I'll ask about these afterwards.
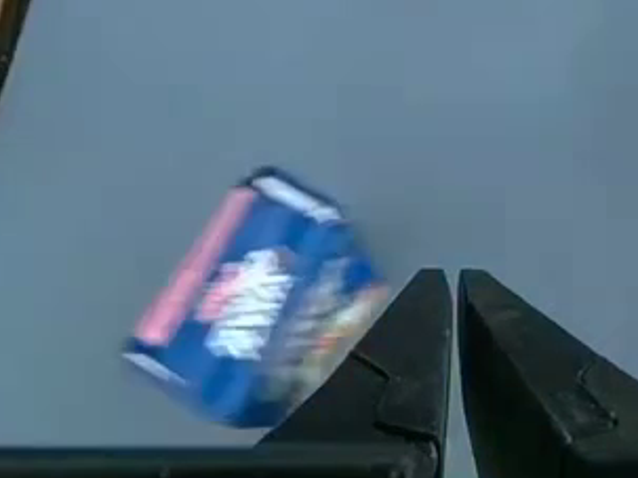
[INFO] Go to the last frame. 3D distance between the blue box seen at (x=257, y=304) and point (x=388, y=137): 164 mm
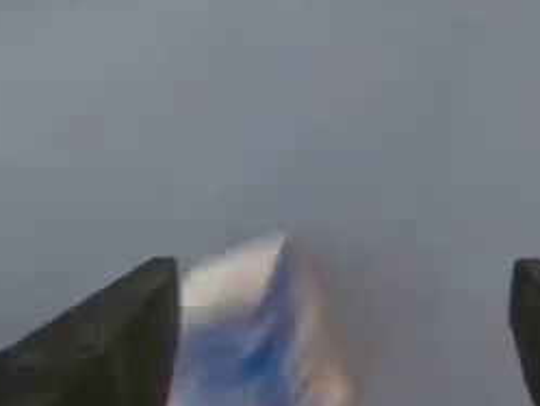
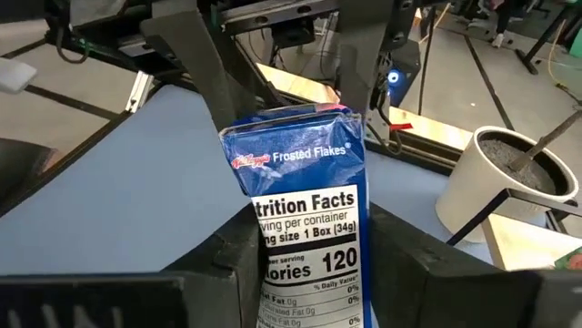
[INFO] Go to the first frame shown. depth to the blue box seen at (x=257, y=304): 210 mm
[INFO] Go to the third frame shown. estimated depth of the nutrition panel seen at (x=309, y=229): 86 mm
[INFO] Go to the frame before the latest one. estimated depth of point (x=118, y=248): 289 mm
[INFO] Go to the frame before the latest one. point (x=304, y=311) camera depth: 290 mm
